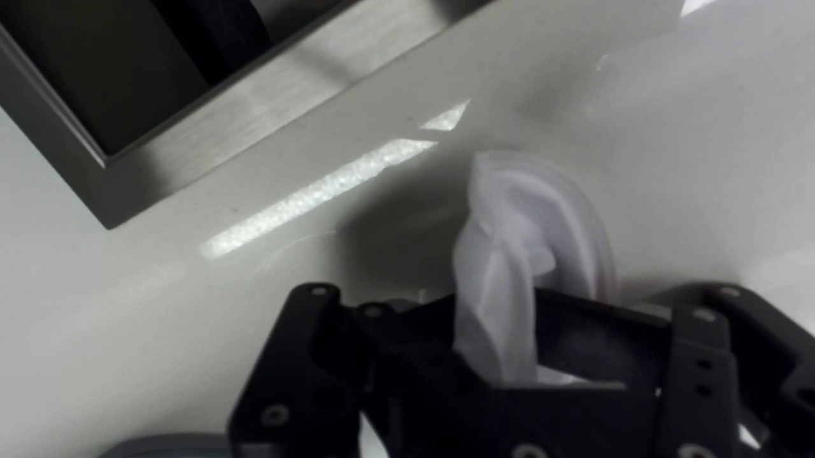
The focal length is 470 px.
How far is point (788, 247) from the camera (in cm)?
12.7
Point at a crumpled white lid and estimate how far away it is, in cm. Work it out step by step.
Pixel: (505, 239)
Endpoints: (453, 268), (614, 268)
Size in the image = 614 − 453 = 161 px
Physical size ≈ 4.9 cm
Distance from the camera = focal length × physical size ÷ size in the image = 470 × 4.9 ÷ 161 = 14.3 cm
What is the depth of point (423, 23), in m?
0.115
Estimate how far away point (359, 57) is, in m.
0.121
